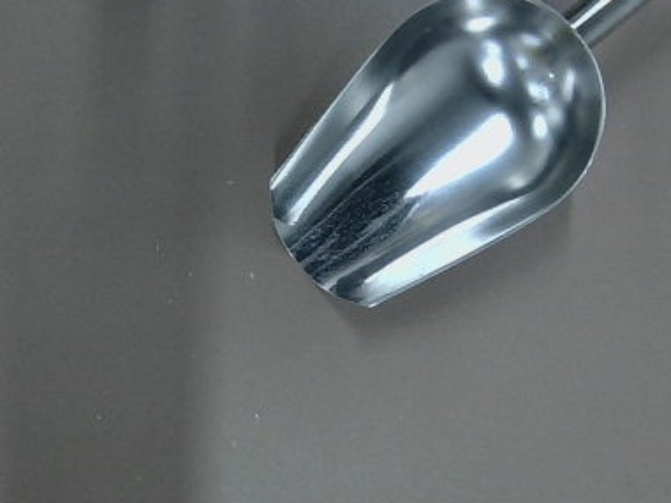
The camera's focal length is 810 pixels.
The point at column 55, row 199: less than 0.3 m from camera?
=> No
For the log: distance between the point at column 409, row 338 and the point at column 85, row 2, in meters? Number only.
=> 0.211
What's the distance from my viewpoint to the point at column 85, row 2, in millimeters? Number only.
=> 368
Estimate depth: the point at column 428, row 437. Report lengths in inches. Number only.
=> 14.4
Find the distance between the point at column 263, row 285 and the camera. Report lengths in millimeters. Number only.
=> 367
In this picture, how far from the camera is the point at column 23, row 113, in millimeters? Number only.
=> 366
